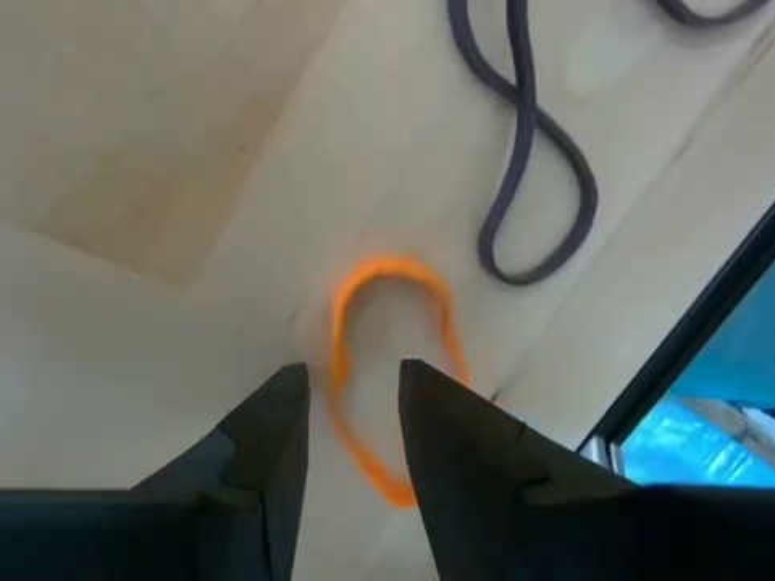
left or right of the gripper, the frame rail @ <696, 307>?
Looks like right.
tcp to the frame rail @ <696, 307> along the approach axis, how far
Something like 5 centimeters.
